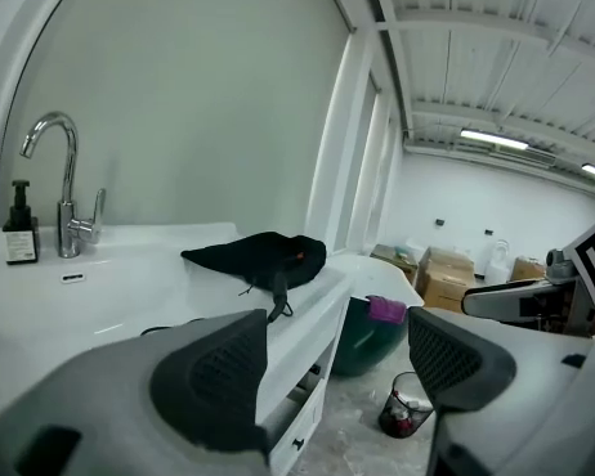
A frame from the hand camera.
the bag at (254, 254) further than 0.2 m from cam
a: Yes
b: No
a

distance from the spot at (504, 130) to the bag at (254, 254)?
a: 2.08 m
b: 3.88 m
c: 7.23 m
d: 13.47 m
b

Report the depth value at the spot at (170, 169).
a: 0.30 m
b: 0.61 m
b

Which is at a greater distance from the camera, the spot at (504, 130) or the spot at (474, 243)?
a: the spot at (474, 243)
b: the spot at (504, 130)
a

